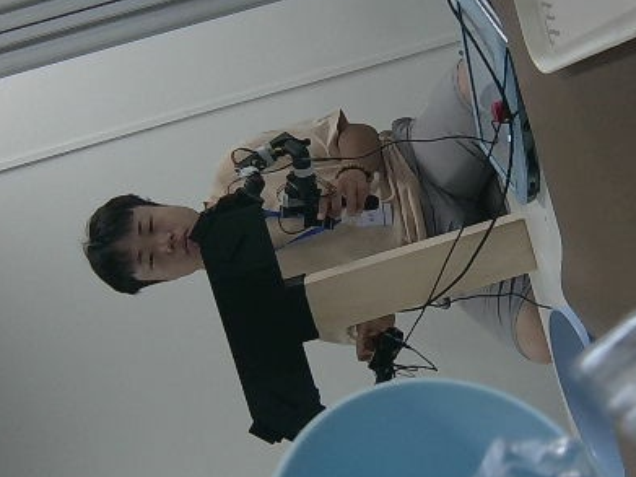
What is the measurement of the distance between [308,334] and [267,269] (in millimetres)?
131

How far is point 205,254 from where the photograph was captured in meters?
1.288

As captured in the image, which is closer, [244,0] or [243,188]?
[244,0]

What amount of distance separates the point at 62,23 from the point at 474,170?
3.385 feet

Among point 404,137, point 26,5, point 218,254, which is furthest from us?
point 404,137

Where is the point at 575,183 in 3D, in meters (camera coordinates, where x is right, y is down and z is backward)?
(0.205, -0.044, -0.589)

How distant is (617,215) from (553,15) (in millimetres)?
148

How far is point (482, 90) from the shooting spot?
1.164 metres

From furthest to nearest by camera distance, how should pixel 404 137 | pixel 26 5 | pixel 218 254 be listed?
pixel 404 137 → pixel 218 254 → pixel 26 5

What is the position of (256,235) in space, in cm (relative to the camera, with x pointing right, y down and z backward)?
(-10.3, -0.6, -128.5)

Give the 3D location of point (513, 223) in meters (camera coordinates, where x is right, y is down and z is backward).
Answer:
(0.331, -0.025, -1.265)

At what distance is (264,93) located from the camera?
257.8 centimetres

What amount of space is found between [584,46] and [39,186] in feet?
8.003

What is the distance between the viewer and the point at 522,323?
4.713 ft

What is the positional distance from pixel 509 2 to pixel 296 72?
201.0cm

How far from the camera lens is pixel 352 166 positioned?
166.7cm

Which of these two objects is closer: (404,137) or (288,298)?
(288,298)

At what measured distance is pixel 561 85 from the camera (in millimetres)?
548

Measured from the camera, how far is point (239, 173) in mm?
1395

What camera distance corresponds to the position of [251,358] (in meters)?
1.300

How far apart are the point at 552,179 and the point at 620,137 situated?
0.603 ft

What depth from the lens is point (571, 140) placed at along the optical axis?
0.566 m
